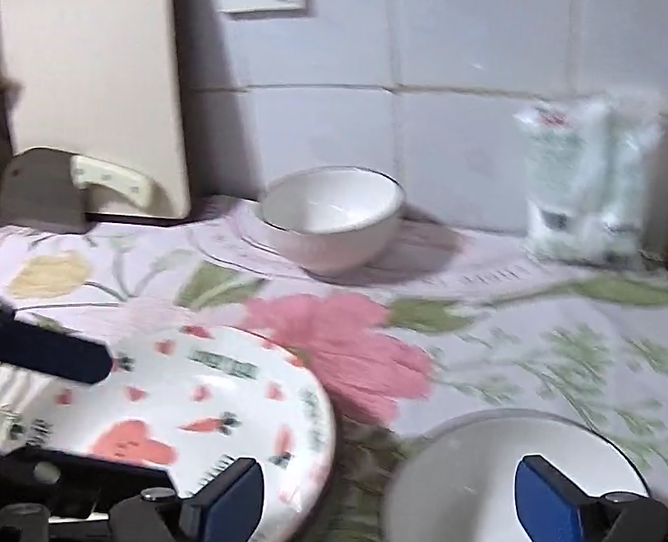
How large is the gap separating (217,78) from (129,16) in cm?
11.0

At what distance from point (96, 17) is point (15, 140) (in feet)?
0.687

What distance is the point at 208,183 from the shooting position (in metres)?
0.658

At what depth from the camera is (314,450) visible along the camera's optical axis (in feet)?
0.988

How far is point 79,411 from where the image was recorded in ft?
1.166

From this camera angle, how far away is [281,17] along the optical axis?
52.7cm

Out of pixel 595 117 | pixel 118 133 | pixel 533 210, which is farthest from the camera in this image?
pixel 118 133

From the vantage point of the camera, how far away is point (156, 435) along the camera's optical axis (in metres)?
0.345

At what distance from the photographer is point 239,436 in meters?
0.340

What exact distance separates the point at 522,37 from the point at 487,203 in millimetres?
158

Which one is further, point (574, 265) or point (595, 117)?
point (574, 265)

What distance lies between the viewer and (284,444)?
32.4cm

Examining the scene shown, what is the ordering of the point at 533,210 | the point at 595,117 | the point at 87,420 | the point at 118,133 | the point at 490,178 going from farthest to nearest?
the point at 118,133 → the point at 490,178 → the point at 533,210 → the point at 595,117 → the point at 87,420

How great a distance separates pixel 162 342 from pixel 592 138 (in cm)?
35.3

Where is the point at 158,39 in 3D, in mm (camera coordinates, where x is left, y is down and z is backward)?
(167, -220, -538)

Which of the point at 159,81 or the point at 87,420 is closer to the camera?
the point at 87,420

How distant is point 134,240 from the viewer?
1.971ft

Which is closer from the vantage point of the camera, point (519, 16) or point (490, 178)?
point (519, 16)

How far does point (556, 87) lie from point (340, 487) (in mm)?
354

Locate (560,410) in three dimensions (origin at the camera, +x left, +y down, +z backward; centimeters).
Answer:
(-14.1, 8.6, -36.1)

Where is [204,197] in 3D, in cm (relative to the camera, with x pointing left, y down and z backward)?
(14.1, -8.1, -65.8)

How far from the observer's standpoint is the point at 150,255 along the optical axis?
1.877 feet

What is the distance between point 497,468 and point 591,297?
20.2 centimetres
